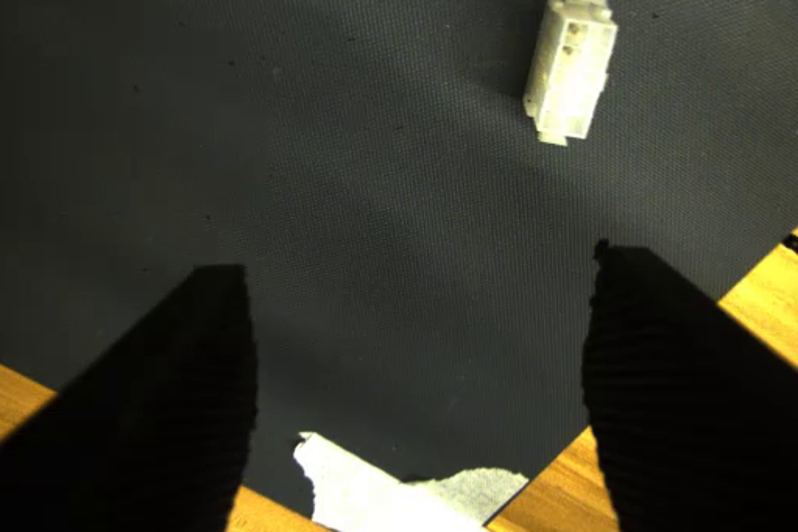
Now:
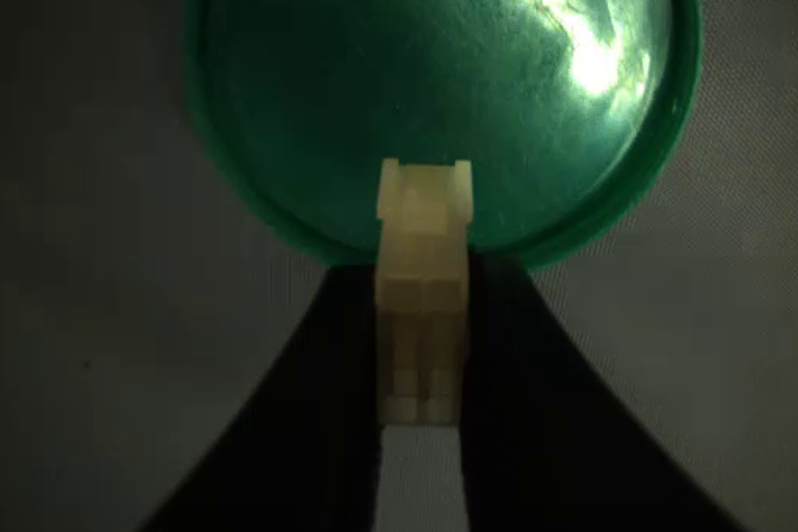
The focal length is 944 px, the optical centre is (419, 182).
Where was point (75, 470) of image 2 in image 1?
out of view
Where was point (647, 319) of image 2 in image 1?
out of view
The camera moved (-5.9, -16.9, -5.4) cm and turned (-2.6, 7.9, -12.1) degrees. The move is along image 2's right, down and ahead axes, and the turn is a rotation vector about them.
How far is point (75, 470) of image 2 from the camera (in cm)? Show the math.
Match in image 1: out of view, so can't triangulate
Depth ≈ 22.7 cm
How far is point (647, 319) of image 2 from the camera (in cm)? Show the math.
Match in image 1: out of view, so can't triangulate
Depth ≈ 21.2 cm
